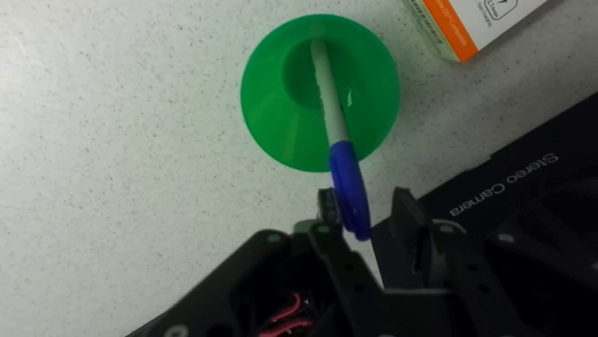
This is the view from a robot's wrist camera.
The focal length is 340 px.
Determine the additional camera distance of the surface at (x=473, y=130) over the marker at (x=332, y=110). Give it in centimetres. A rough figure will do. Write numbers in words.
Answer:
Eight centimetres
What distance separates the green cup at (x=289, y=128) from the camera? Give it in centimetres. A rough figure will do. Write numbers in words.
Answer:
Nineteen centimetres
Tell me the distance from the viewpoint to the surface at (x=44, y=127). Give it in centimetres. A rough figure will do. Write numbers in words.
Answer:
Twenty-six centimetres
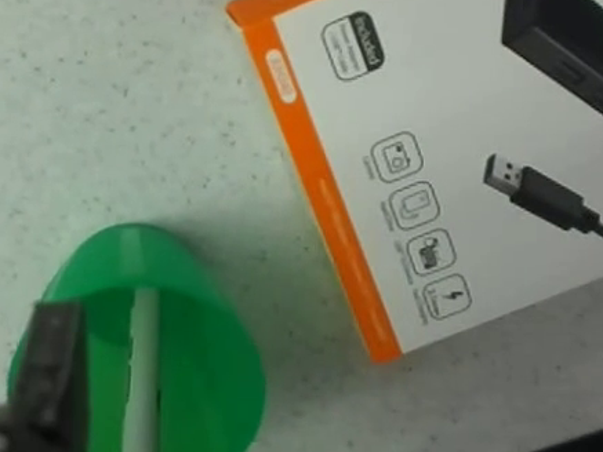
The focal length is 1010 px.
What distance separates the surface at (x=218, y=223) from the camera? Give it in centimetres. A rough figure will do. Write numbers in words.
Answer:
Thirty-seven centimetres
Tell me the distance from the viewpoint to the marker at (x=142, y=390). Give it in centimetres. A rough figure will do. Write numbers in words.
Answer:
Thirty-two centimetres
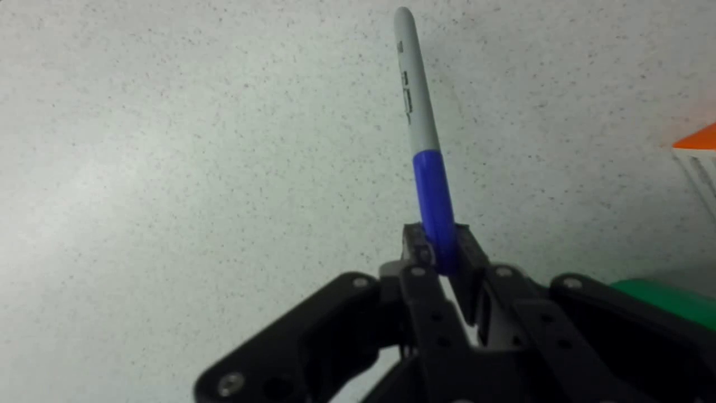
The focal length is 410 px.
What distance separates the speckled counter at (x=196, y=168) from the camera? Give it in centimetres. A rough figure will do. Write numbers in words.
Answer:
Twenty-eight centimetres
Tell me the distance from the viewpoint to the surface at (x=149, y=115). Give it in centimetres. A rough figure will do. Write numbers in words.
Answer:
Twenty-eight centimetres
